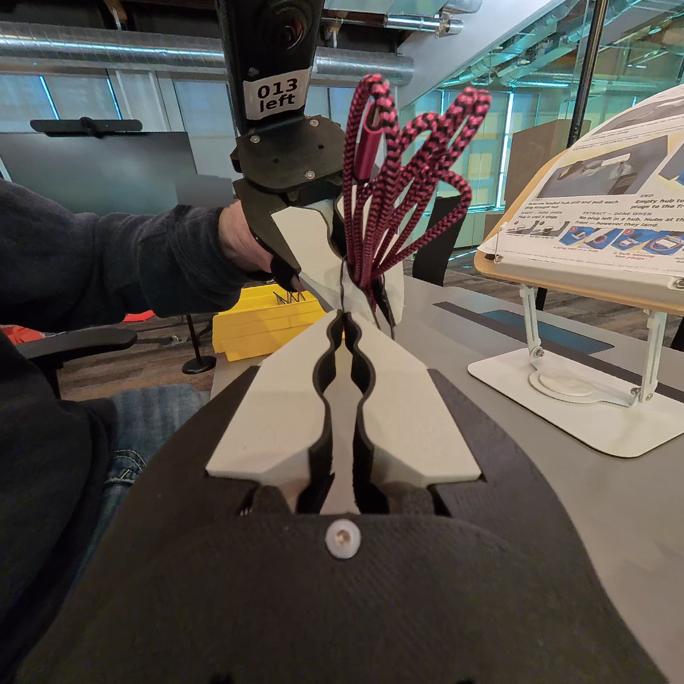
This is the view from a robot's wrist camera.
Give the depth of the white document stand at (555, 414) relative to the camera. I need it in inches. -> 14.1 inches
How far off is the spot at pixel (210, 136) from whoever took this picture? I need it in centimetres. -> 428.8 centimetres
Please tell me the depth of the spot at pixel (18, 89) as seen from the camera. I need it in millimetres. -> 3418 millimetres
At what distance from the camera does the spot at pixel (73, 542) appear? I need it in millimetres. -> 255 millimetres
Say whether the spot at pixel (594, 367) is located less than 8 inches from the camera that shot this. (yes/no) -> No
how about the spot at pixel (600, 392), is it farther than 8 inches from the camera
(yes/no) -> Yes
